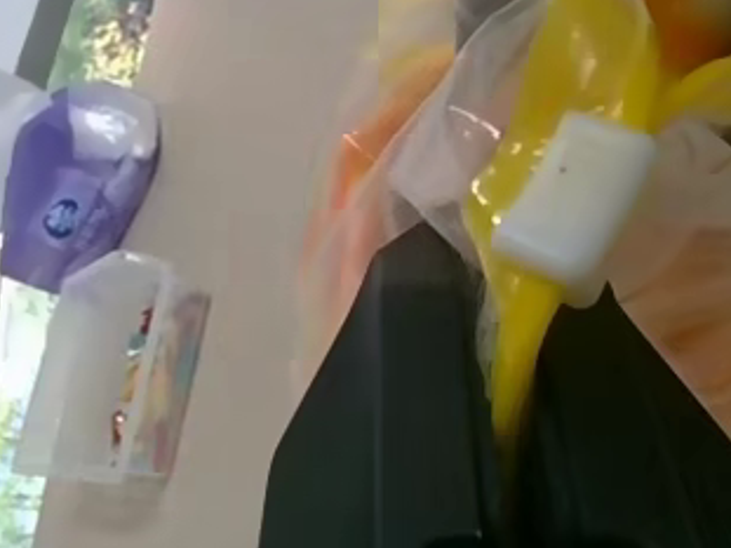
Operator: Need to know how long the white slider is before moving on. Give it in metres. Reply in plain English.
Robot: In real life, the white slider is about 0.013 m long.
